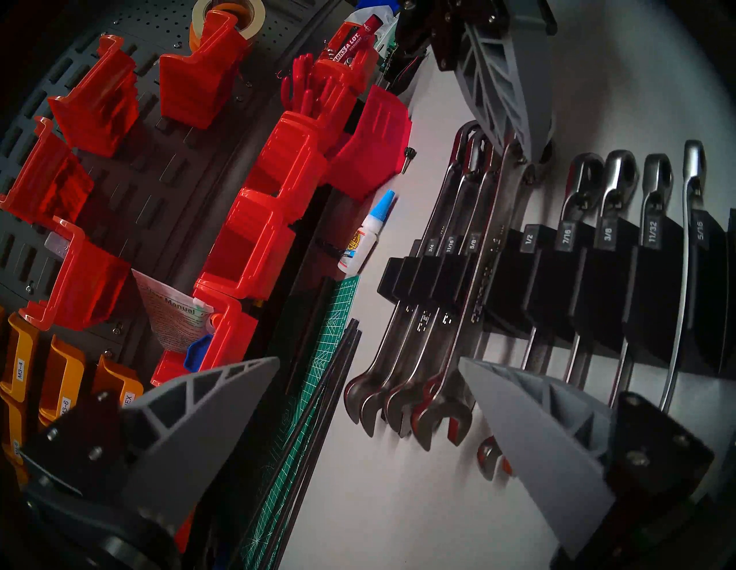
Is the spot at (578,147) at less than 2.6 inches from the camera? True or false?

false

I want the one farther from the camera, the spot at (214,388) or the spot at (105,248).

spot at (105,248)

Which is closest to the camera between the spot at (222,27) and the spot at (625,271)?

spot at (625,271)

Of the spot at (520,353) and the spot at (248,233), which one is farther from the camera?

spot at (248,233)

